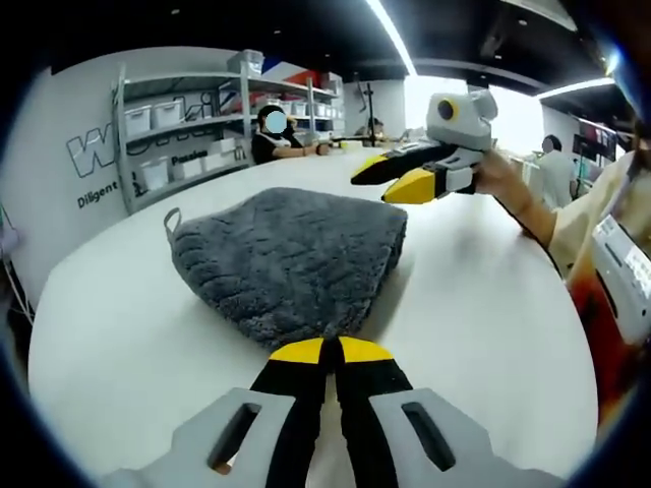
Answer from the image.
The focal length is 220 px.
The range from the camera to point (374, 338) is 14.7 cm.
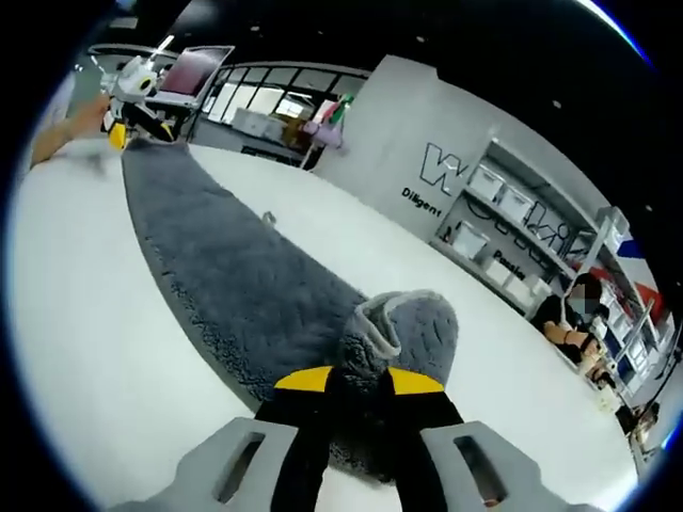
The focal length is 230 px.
The range from the camera to point (408, 390) is 8.2 cm.
